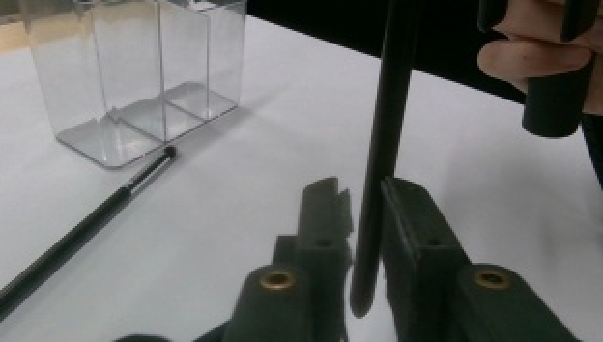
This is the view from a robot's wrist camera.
- lens-to-organiser near (128, 51) distance (centimetres): 23.3
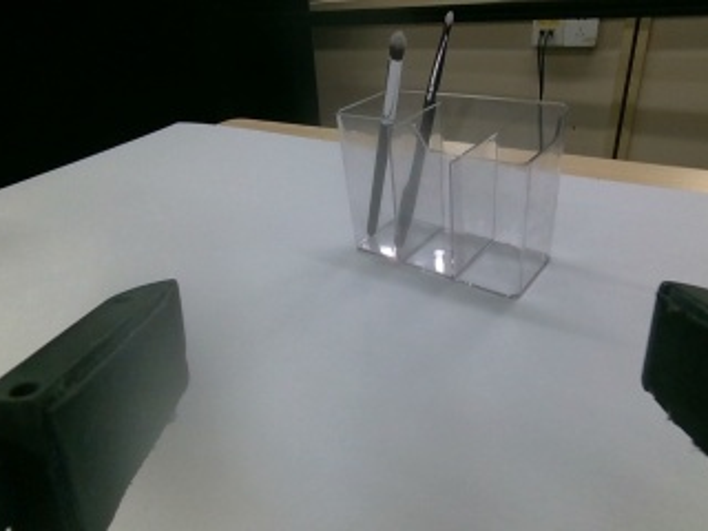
- lens-to-brushes near (383, 147) distance (centimetres): 28.7
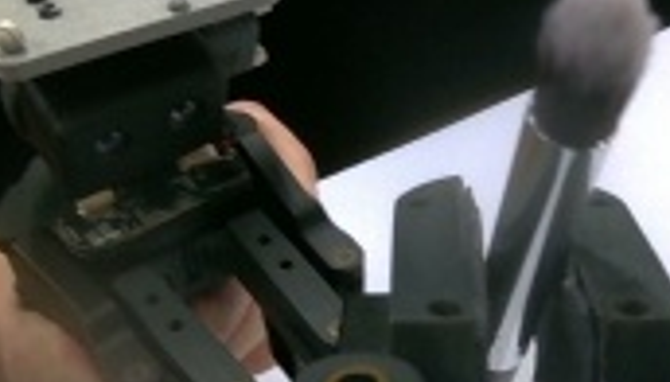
- lens-to-ferrule near (520, 251) distance (centimetres): 8.1
